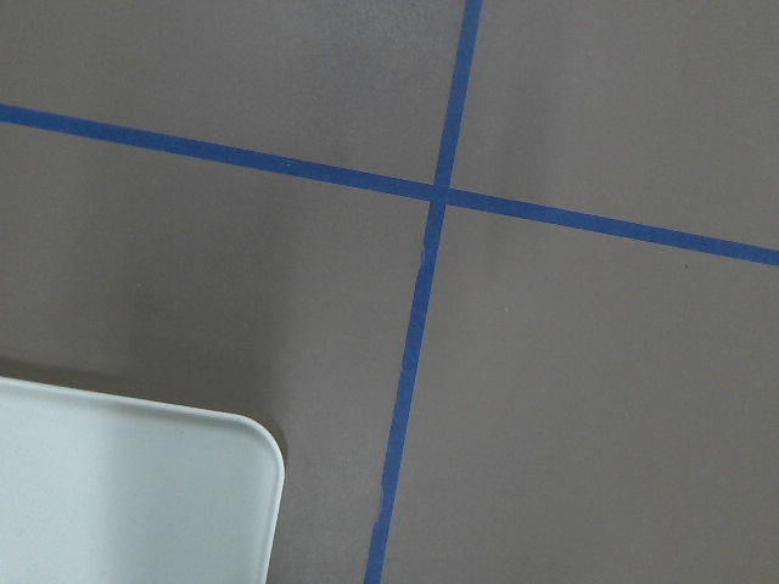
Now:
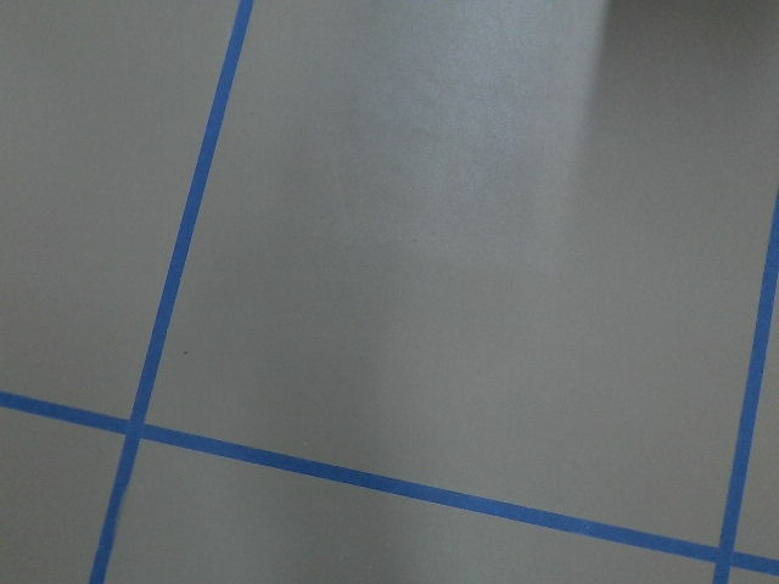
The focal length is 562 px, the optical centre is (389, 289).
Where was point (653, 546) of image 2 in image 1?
[361, 186]
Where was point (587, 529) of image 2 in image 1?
[288, 169]
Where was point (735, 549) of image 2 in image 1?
[451, 187]
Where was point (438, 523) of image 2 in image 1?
[118, 166]
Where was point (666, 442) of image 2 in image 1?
[376, 73]
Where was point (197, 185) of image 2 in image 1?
out of view
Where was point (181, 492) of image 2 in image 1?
out of view
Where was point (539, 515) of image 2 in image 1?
[234, 154]
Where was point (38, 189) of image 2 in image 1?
out of view
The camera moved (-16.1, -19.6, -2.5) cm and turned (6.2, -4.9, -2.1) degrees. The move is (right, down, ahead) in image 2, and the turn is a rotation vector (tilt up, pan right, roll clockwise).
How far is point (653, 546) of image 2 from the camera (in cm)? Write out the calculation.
Same point in image 1: (361, 186)
Lens distortion: small
Without the rotation = (361, 186) rotated by (-6.2, 4.9, 2.1) degrees = (412, 248)
Shift in y = 248 − 546 = -298 px
Pixels from centre = 248 − 289 = -41 px
Depth = (focal length × move down − pixels from centre × move ahead) ÷ shift = (562 × (-19.6) − (-41) × (-2.5)) ÷ (-298) = (-11015.2 − 102.5) ÷ (-298) = -11117.7 ÷ (-298) = 37.3 cm
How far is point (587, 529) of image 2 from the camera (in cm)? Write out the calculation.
Same point in image 1: (288, 169)
Lens distortion: small
Without the rotation = (288, 169) rotated by (-6.2, 4.9, 2.1) degrees = (342, 230)
Shift in y = 230 − 529 = -299 px
Pixels from centre = 230 − 289 = -59 px
Depth = (focal length × move down − pixels from centre × move ahead) ÷ shift = (562 × (-19.6) − (-59) × (-2.5)) ÷ (-299) = (-11015.2 − 147.5) ÷ (-299) = -11162.7 ÷ (-299) = 37.3 cm
